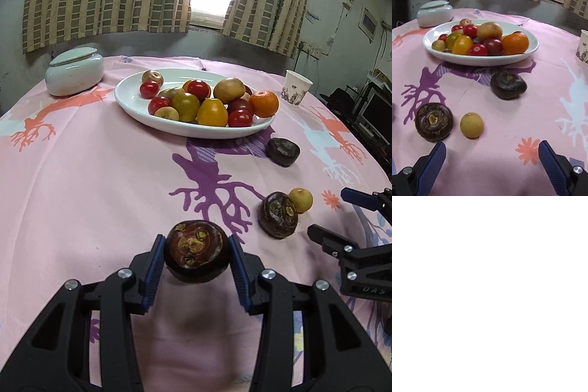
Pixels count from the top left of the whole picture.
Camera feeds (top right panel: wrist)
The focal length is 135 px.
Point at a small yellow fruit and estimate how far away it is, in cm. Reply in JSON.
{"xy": [471, 125], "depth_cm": 13.2}
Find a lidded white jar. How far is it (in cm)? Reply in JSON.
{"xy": [434, 14], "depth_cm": 33.9}
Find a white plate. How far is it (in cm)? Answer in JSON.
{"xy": [428, 40], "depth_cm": 24.5}
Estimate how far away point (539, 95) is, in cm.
19.5
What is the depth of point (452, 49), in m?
0.231
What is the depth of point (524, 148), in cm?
13.8
